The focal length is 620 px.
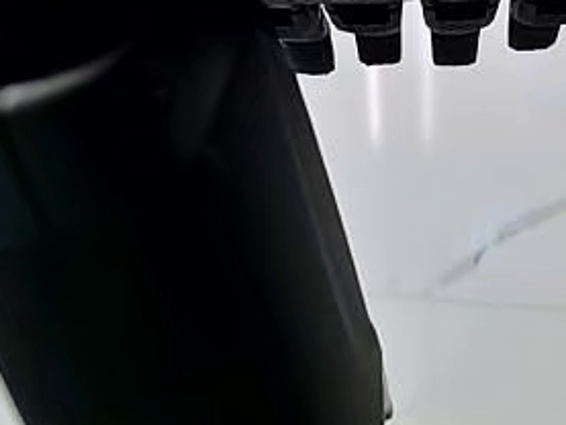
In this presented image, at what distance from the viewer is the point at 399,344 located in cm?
61.7

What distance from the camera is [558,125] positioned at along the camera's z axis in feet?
1.719

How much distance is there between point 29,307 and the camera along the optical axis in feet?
0.177

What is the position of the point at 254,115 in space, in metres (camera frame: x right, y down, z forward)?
(-0.002, -0.009, 0.057)

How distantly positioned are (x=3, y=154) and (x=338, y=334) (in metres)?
0.036

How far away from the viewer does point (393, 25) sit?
12.8 cm

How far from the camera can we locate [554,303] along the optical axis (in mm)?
540

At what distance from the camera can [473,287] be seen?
57.5 cm

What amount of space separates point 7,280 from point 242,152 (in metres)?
0.021

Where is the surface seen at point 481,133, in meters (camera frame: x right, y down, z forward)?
(0.186, -0.074, 0.560)

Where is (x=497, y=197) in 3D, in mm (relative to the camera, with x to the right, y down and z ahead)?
(201, -14, 557)

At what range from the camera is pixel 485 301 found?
1.872 ft

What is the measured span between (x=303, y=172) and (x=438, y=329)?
0.565 meters

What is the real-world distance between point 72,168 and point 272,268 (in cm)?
1.9

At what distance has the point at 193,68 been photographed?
0.174 ft

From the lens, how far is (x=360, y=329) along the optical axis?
0.245ft
